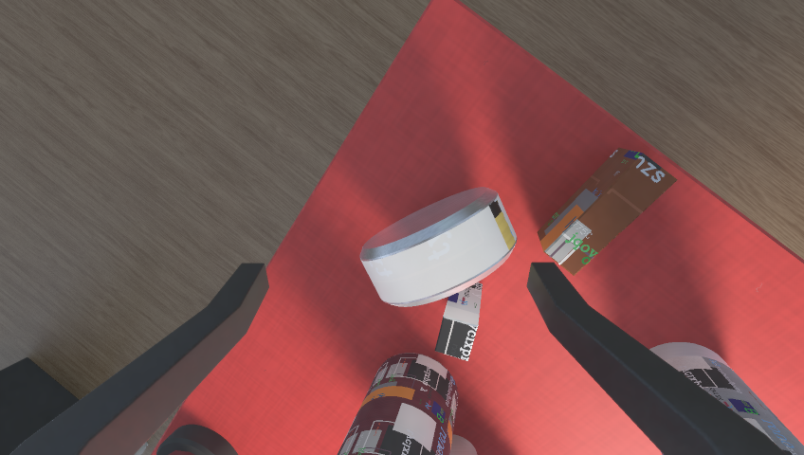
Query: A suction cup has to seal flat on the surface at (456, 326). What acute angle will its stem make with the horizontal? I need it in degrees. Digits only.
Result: 89
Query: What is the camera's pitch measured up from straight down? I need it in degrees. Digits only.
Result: 21
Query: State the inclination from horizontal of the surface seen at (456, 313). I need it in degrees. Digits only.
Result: 90
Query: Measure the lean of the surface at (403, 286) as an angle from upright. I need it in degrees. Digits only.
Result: 72
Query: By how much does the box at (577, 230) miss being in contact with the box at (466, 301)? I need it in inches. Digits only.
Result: 2
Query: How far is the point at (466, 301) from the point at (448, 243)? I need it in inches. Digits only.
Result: 3
